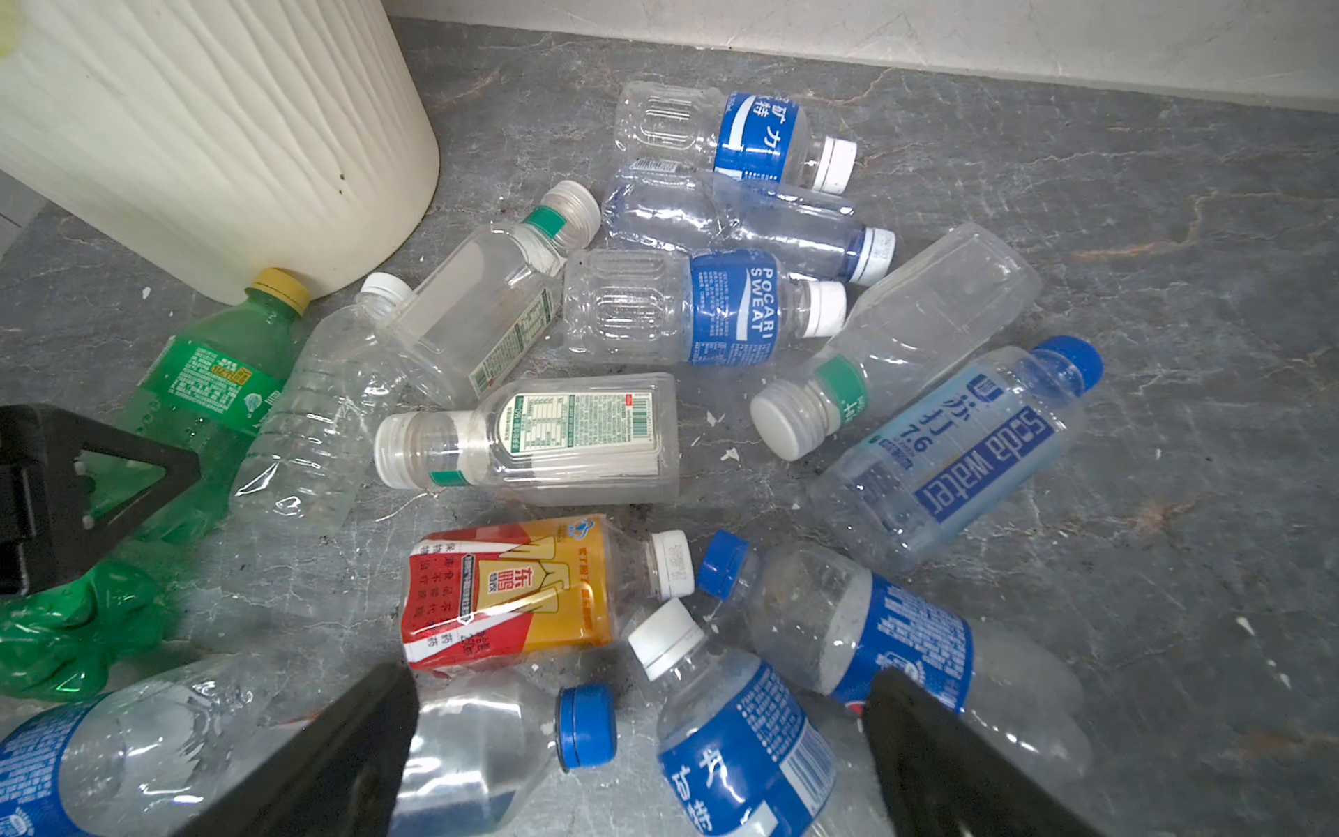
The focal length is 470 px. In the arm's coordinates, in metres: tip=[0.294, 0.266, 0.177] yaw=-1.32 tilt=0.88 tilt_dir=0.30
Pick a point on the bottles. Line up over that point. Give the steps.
Bottles: pixel (579, 434)
Where the gripper would land: (655, 660)
Offset right in the picture ≈ -0.034 m
Offset up in the picture ≈ 0.096 m
Picture right, in the arm's axes = (cos(yaw), sin(yaw)) = (cos(-1.32), sin(-1.32)) = (0.248, -0.969)
Picture up, in the arm's axes = (-sin(yaw), cos(yaw)) = (0.969, 0.248)
Move = offset right × picture right + offset up × picture up = -0.034 × (0.248, -0.969) + 0.096 × (0.969, 0.248) = (0.085, 0.057) m
Goal = tip + move = (0.294, 0.266) + (0.085, 0.057) = (0.379, 0.323) m
Distance to move = √(0.085² + 0.057²) = 0.102 m
Lined up already (within 0.02 m)? 0.102 ≥ 0.02, so no
